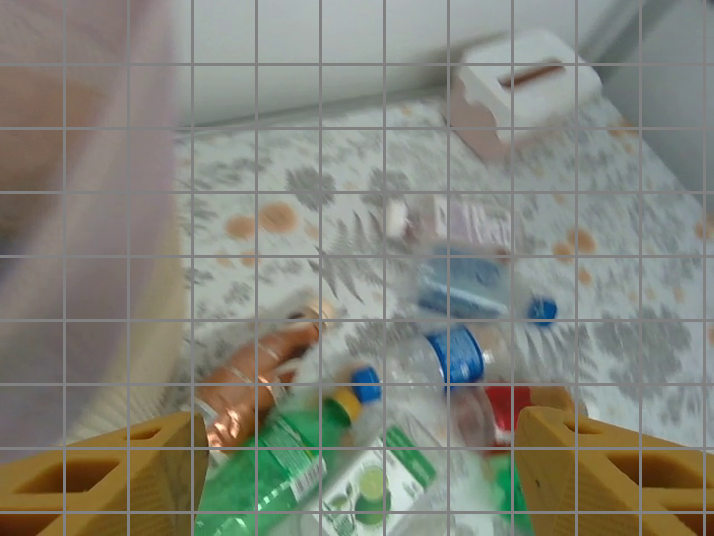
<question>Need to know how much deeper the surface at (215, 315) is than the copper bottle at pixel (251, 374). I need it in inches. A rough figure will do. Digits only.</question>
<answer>3</answer>
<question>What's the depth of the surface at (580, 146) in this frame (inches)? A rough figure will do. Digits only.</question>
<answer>26</answer>
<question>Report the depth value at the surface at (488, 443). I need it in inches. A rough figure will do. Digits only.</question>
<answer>14</answer>
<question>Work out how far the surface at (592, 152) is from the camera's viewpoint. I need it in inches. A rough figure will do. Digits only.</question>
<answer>26</answer>
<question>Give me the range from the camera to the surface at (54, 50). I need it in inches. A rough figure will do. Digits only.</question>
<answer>9</answer>
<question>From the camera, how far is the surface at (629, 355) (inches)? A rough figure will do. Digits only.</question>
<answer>20</answer>
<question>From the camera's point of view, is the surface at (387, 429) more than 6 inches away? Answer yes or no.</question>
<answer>yes</answer>
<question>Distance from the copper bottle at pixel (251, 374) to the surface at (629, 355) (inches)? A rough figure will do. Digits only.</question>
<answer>17</answer>
